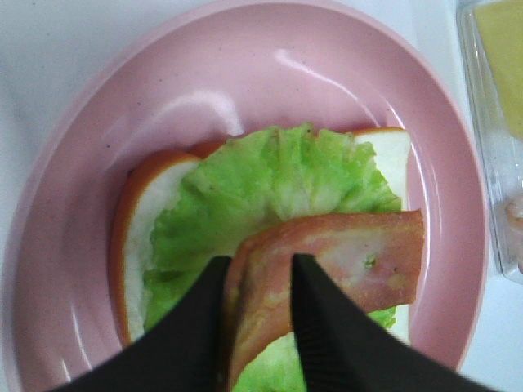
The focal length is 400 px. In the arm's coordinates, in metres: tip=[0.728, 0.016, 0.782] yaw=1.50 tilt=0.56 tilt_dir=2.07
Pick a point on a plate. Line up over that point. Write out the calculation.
Plate: at (231, 69)
Spot straight below the gripper: (259, 283)
Error right in the picture: about 0.010 m (measured parallel to the ground, though from here the point appears left of the landing spot)
Error up in the picture: about 0.071 m
Picture right, in the arm's axes = (cos(yaw), sin(yaw)) = (cos(1.50), sin(1.50)) = (0.071, 0.997)
Picture up, in the arm's axes = (-sin(yaw), cos(yaw)) = (-0.997, 0.071)
Move = error right * picture right + error up * picture up = 0.010 * (0.071, 0.997) + 0.071 * (-0.997, 0.071) = (-0.070, 0.015) m
New position = tip + move = (0.728, 0.016) + (-0.070, 0.015) = (0.658, 0.031) m
Length of the move = sqrt((-0.070)^2 + 0.015^2) = 0.072 m
Already lined up (within 0.02 m)? 0.072 >= 0.02, so no
